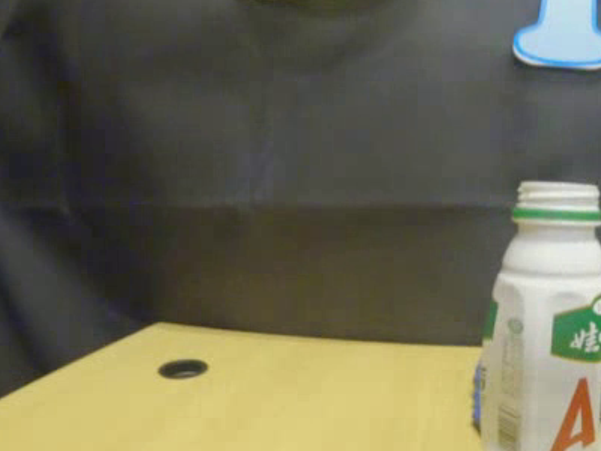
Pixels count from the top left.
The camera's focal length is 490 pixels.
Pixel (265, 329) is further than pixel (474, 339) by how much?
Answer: About 107 millimeters.
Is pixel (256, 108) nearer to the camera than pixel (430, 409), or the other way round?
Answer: Pixel (430, 409) is closer.
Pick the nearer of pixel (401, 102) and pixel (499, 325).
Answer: Pixel (499, 325) is closer.
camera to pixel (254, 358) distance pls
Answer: Somewhere near 573 millimeters.
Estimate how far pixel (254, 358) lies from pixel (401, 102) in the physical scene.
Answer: Best guess: 390 millimeters.
